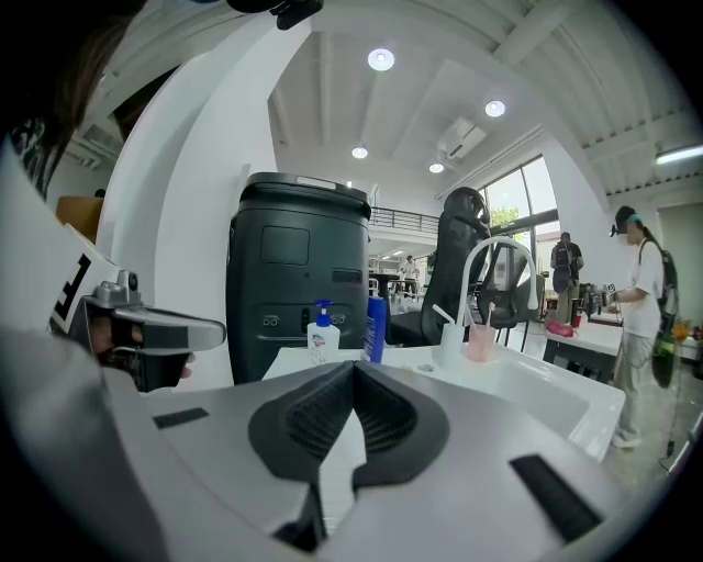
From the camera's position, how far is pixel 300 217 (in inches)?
21.15

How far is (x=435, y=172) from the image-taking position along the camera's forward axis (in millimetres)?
5415

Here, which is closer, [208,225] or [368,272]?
[208,225]

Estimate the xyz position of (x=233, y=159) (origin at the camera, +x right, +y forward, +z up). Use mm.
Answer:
(-357, 362, 355)

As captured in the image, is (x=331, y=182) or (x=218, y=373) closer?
(x=218, y=373)

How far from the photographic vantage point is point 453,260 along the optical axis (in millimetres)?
651

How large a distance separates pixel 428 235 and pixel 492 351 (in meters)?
6.703

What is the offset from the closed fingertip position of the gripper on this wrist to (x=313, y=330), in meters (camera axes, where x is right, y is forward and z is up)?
(-0.079, 0.233, -0.058)

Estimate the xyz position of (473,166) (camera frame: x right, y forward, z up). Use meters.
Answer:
(3.838, 3.989, 3.619)

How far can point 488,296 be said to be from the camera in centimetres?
91.1

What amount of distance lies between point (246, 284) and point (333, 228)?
35.8cm

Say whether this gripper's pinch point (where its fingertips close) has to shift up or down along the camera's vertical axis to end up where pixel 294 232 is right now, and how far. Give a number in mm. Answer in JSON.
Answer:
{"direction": "up", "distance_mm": 212}

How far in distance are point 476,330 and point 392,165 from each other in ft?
22.157

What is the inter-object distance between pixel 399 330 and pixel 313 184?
75.7 centimetres

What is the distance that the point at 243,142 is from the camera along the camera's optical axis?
381 mm

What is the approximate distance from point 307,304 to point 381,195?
6.293m

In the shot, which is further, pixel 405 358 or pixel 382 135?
pixel 382 135

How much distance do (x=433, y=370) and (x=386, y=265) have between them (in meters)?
6.442

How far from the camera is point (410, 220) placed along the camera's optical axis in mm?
6213

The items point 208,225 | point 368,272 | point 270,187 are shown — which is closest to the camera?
point 208,225

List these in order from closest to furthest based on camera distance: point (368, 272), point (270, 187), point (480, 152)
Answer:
1. point (270, 187)
2. point (368, 272)
3. point (480, 152)

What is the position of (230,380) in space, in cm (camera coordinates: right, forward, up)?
(-39.6, 40.8, -32.4)

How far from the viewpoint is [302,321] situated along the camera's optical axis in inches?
21.50

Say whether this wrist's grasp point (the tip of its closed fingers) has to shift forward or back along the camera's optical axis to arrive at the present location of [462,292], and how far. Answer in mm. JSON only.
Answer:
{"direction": "forward", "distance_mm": 276}

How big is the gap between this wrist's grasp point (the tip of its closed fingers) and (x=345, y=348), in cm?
54.7

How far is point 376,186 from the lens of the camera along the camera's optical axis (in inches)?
222.80

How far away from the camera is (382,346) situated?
350 millimetres
